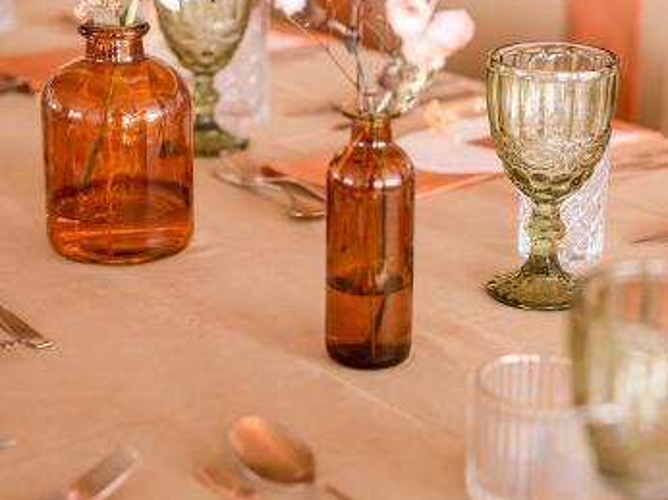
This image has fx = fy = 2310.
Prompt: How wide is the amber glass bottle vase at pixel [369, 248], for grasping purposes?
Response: 0.05 metres

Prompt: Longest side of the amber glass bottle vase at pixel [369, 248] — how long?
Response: 0.15 metres

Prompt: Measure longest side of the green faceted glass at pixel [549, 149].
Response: 0.17 metres

